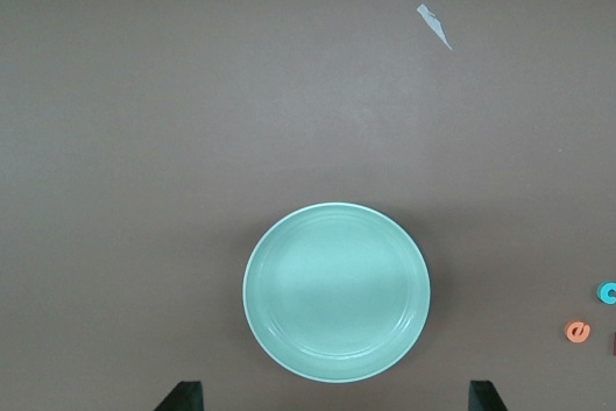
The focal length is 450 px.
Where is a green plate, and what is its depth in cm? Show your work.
Position in the image: (337, 280)
Edge pixels: (243, 292), (429, 292)
Apparent size = 429 - 243 = 186 px
True size ~ 19.7 cm
Distance from the camera = focal length * true size / apparent size = 450 * 19.7 / 186 = 47.7 cm
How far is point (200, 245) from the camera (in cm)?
49.2
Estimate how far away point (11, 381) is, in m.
0.511
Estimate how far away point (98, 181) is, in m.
0.479
